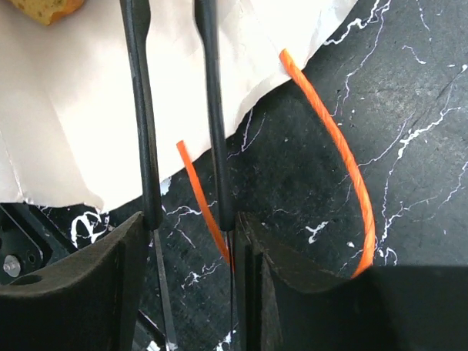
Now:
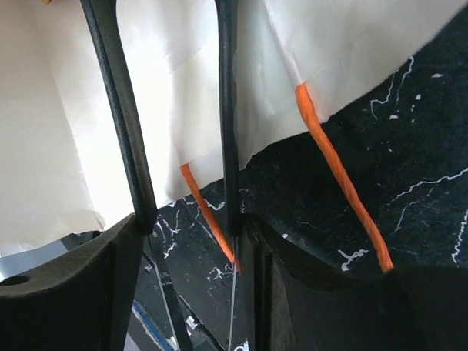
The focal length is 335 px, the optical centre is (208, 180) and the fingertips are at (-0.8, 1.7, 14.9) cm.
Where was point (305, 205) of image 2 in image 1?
[279, 195]
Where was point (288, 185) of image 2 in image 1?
[266, 182]
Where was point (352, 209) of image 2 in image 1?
[315, 192]
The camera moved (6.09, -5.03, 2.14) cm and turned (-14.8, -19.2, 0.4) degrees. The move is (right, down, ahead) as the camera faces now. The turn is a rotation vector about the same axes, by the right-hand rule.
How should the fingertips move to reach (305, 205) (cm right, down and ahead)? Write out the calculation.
In image 1: (279, 195)
Lens distortion: small
Corrected for the turn = (279, 195) rotated by (14.8, 19.2, -0.4) degrees = (415, 101)
Parallax in x = 415 - 305 = 110 px
Pixels from centre = 415 - 208 = 207 px
Depth = (focal length · move right - pixels from centre · move ahead) / parallax = (335 · 6.09 - 207 · 2.14) / 110 = (2040.15 - 442.98) / 110 = 1597.17 / 110 = 14.5 cm
Right of the camera = (x - centre x) · depth / focal length = (305 - 208) · 14.5 / 335 = 4.2 cm
Down from the camera = (y - centre y) · depth / focal length = (205 - 180) · 14.5 / 335 = 1.1 cm
Offset = (right, down, depth) - fingertips = (4.2, 1.1, 14.5) - (-0.8, 1.7, 14.9) = (5.0, -0.6, -0.4) cm
If I closed now, would that point be between the fingertips? maybe
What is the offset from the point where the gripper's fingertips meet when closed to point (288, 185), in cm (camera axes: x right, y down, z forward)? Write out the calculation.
In image 1: (266, 182)
Lens distortion: small
Corrected for the turn = (266, 182) rotated by (14.8, 19.2, -0.4) degrees = (399, 86)
Parallax in x = 399 - 288 = 111 px
Pixels from centre = 399 - 208 = 191 px
Depth = (focal length · move right - pixels from centre · move ahead) / parallax = (335 · 6.09 - 191 · 2.14) / 111 = (2040.15 - 408.74) / 111 = 1631.41 / 111 = 14.7 cm
Right of the camera = (x - centre x) · depth / focal length = (288 - 208) · 14.7 / 335 = 3.5 cm
Down from the camera = (y - centre y) · depth / focal length = (185 - 180) · 14.7 / 335 = 0.2 cm
Offset = (right, down, depth) - fingertips = (3.5, 0.2, 14.7) - (-0.8, 1.7, 14.9) = (4.3, -1.5, -0.2) cm
If I closed now, would that point be between the fingertips? maybe
